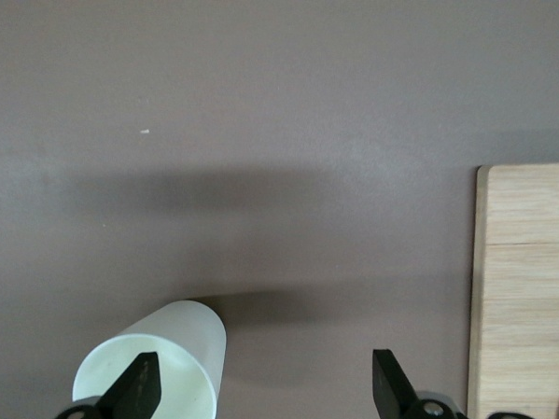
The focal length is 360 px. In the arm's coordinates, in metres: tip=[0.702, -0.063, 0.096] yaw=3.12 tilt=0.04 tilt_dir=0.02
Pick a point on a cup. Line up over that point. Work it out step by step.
Cup: at (185, 331)
Spot straight below the gripper: (278, 292)
Offset right in the image: about -0.049 m
Offset up in the image: about -0.004 m
Image right, in the arm's axes = (cos(yaw), sin(yaw)) = (cos(3.12), sin(3.12)) = (-1.000, 0.022)
Image up, in the arm's axes = (-sin(yaw), cos(yaw)) = (-0.022, -1.000)
Move = offset right * image right + offset up * image up = -0.049 * (-1.000, 0.022) + (-0.004) * (-0.022, -1.000) = (0.049, 0.003) m
Target = tip + move = (0.702, -0.063) + (0.049, 0.003) = (0.751, -0.060) m
Length of the move = sqrt(0.049^2 + 0.003^2) = 0.049 m
Already lined up (within 0.02 m)? 0.049 >= 0.02, so no
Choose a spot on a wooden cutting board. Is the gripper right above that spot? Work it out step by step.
Wooden cutting board: at (528, 293)
Spot straight below the gripper: (278, 292)
Offset right in the image: about 0.168 m
Offset up in the image: about 0.004 m
Image right, in the arm's axes = (cos(yaw), sin(yaw)) = (cos(3.12), sin(3.12)) = (-1.000, 0.022)
Image up, in the arm's axes = (-sin(yaw), cos(yaw)) = (-0.022, -1.000)
Move = offset right * image right + offset up * image up = 0.168 * (-1.000, 0.022) + 0.004 * (-0.022, -1.000) = (-0.168, 0.000) m
Target = tip + move = (0.702, -0.063) + (-0.168, 0.000) = (0.534, -0.063) m
Length of the move = sqrt((-0.168)^2 + 0.000^2) = 0.168 m
Lined up (within 0.02 m)? 0.168 >= 0.02, so no
